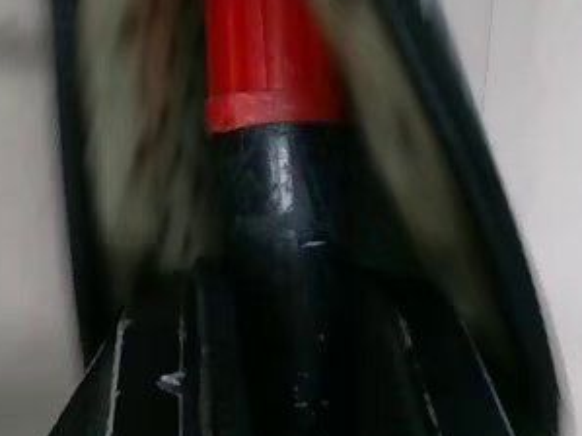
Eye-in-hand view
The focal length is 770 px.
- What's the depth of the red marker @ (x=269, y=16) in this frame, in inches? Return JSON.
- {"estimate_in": 3.6}
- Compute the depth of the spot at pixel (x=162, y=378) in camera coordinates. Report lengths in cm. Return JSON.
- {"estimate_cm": 6.9}
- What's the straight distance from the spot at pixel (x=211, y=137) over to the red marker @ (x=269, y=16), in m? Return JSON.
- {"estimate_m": 0.017}
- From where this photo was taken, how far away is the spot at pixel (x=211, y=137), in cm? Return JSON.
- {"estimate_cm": 9.7}
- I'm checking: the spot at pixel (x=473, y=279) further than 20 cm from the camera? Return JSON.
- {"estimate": false}
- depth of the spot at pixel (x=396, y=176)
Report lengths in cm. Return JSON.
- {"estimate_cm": 9.0}
